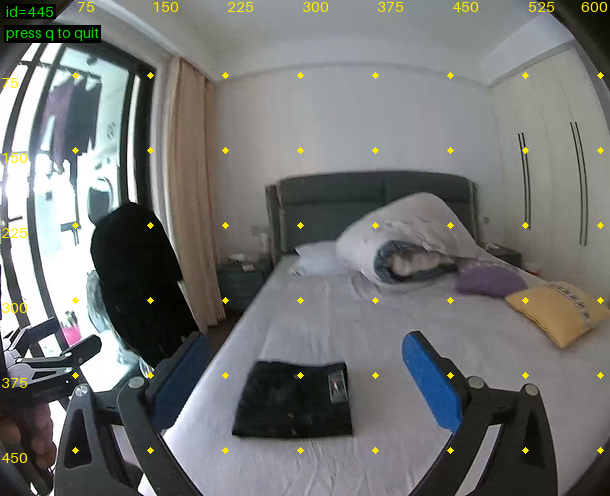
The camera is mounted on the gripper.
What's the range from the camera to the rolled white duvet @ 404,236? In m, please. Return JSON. {"result_m": 1.20}
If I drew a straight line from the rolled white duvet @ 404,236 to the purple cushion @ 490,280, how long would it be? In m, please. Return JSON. {"result_m": 0.55}
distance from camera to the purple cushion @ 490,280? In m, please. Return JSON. {"result_m": 0.93}
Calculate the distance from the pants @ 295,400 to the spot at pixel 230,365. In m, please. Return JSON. {"result_m": 0.28}
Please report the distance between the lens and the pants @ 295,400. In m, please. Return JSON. {"result_m": 0.48}
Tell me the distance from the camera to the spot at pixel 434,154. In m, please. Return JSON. {"result_m": 1.96}
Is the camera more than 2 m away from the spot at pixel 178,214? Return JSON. {"result": false}
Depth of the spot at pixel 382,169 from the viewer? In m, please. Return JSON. {"result_m": 2.10}
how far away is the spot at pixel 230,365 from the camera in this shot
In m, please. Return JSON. {"result_m": 0.66}
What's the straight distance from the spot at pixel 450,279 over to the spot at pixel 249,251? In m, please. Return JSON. {"result_m": 1.93}
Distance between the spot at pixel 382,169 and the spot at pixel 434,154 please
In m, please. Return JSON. {"result_m": 0.61}
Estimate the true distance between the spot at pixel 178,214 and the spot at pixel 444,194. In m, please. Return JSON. {"result_m": 2.43}
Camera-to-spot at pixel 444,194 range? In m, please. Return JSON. {"result_m": 1.96}
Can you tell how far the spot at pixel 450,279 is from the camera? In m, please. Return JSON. {"result_m": 1.22}
